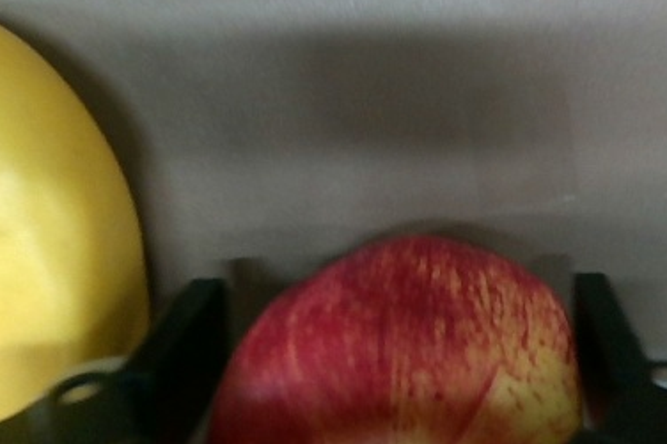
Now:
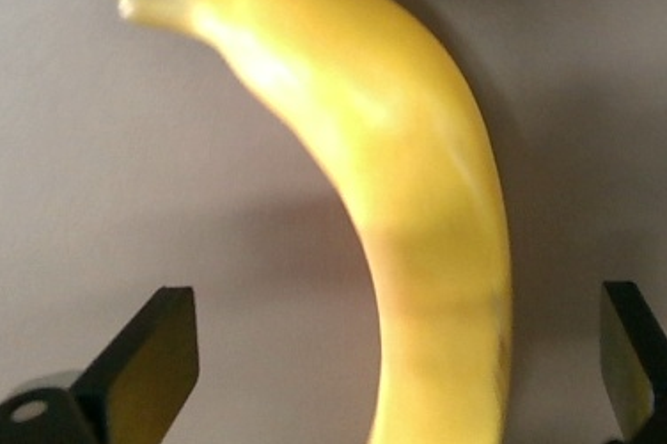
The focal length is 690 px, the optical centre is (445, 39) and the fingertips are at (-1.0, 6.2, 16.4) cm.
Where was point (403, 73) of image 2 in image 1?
[15, 155]
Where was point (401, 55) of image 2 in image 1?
[21, 134]
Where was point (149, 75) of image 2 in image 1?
out of view
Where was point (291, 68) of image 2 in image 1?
out of view
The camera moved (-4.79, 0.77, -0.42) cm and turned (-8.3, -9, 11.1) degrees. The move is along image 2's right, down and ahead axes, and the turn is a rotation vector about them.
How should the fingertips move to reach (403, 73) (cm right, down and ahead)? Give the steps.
In image 1: (15, 155)
Lens distortion: small
Without the rotation = (15, 155) rotated by (8.3, 9, -11.1) degrees = (177, 112)
Shift in x = 177 - 403 = -226 px
Pixels from centre = 177 - 445 = -268 px
Depth = (focal length × move right - pixels from centre × move ahead) / shift = (690 × (-4.79) - (-268) × (-0.42)) / (-226) = (-3305.1 - 112.56) / (-226) = -3417.66 / (-226) = 15.1 cm
Right of the camera = (x - centre x) × depth / focal length = (403 - 445) × 15.1 / 690 = -0.9 cm
Down from the camera = (y - centre y) × depth / focal length = (73 - 39) × 15.1 / 690 = 0.7 cm
Offset = (right, down, depth) - fingertips = (-0.9, 0.7, 15.1) - (-1.0, 6.2, 16.4) = (0.1, -5.5, -1.3) cm
Would the fingertips close on that exact spot? no
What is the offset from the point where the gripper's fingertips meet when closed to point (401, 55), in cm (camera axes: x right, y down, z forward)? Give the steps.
In image 1: (21, 134)
Lens distortion: small
Without the rotation = (21, 134) rotated by (8.3, 9, -11.1) degrees = (177, 93)
Shift in x = 177 - 401 = -224 px
Pixels from centre = 177 - 445 = -268 px
Depth = (focal length × move right - pixels from centre × move ahead) / shift = (690 × (-4.79) - (-268) × (-0.42)) / (-224) = (-3305.1 - 112.56) / (-224) = -3417.66 / (-224) = 15.3 cm
Right of the camera = (x - centre x) × depth / focal length = (401 - 445) × 15.3 / 690 = -1.0 cm
Down from the camera = (y - centre y) × depth / focal length = (55 - 39) × 15.3 / 690 = 0.4 cm
Offset = (right, down, depth) - fingertips = (-1.0, 0.4, 15.3) - (-1.0, 6.2, 16.4) = (0.0, -5.8, -1.1) cm
Would the fingertips close on that exact spot? no
